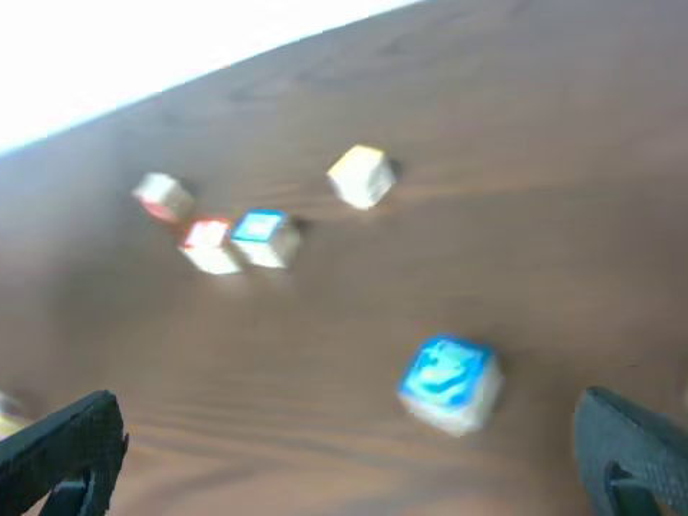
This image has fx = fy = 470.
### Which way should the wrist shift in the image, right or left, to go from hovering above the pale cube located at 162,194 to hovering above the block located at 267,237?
right

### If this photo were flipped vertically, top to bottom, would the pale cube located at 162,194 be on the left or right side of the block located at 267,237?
left

